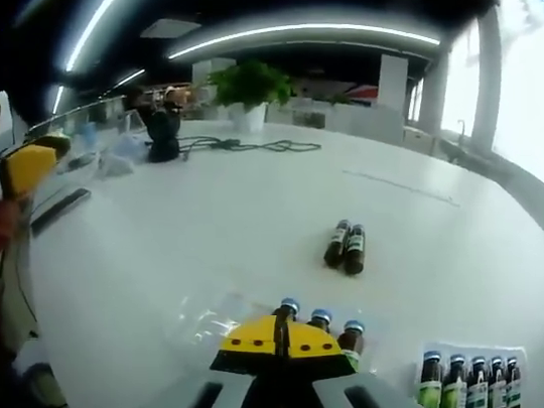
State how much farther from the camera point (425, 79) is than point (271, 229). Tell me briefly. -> Depth difference is 318 cm.
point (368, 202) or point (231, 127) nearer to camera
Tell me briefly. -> Point (368, 202) is nearer the lens.
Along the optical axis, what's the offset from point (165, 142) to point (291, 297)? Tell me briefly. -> -33 cm, approximately.
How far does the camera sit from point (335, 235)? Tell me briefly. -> It's about 21 cm away.
